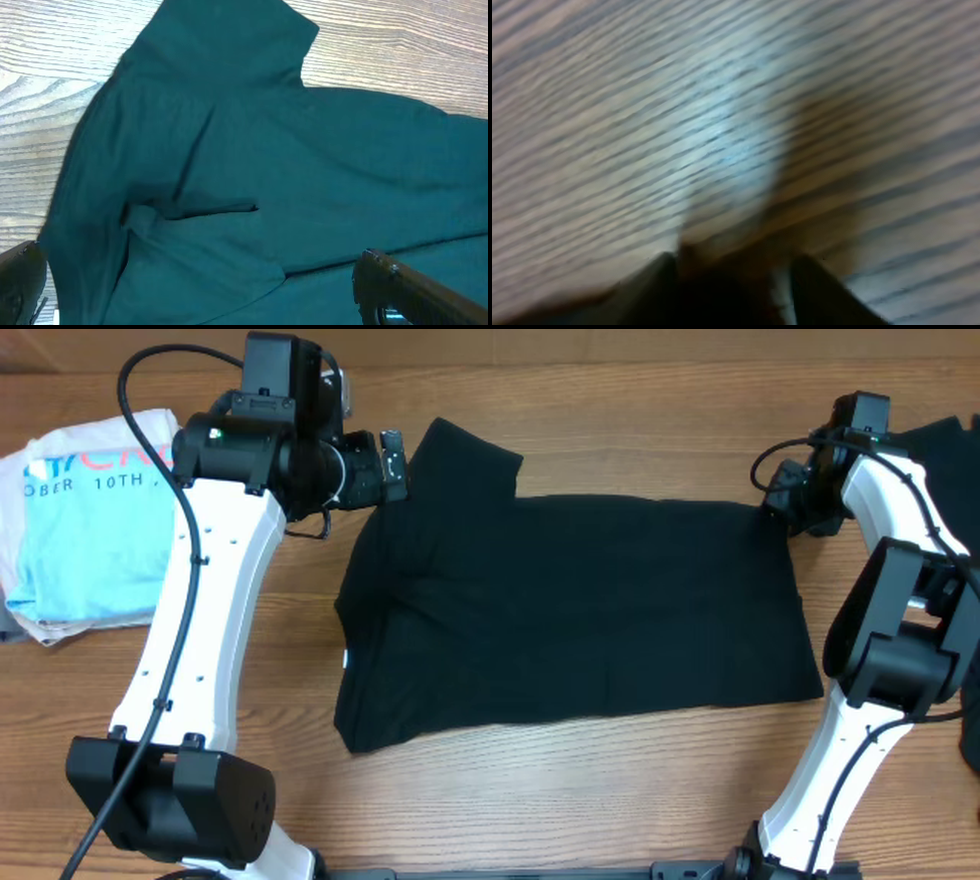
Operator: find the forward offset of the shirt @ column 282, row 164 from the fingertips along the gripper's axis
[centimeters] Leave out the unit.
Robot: 23.9
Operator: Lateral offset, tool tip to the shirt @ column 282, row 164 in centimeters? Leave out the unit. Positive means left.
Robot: -8.7
